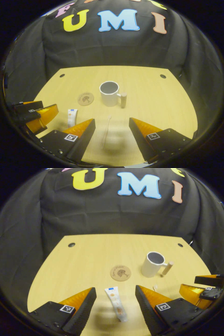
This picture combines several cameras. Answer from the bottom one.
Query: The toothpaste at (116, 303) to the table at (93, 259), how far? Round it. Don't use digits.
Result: Thirty centimetres.
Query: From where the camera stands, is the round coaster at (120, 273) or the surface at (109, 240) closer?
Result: The round coaster at (120, 273).
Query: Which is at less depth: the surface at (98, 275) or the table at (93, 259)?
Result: The surface at (98, 275).
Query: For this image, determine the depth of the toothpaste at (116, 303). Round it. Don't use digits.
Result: Twenty-five centimetres.
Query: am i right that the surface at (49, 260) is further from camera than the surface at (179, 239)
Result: No.
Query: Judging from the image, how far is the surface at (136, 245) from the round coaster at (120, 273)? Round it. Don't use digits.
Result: Thirty-one centimetres.
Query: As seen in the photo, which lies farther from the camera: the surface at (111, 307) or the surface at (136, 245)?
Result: The surface at (136, 245).
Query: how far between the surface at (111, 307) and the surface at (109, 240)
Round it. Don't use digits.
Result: Fifty-four centimetres.
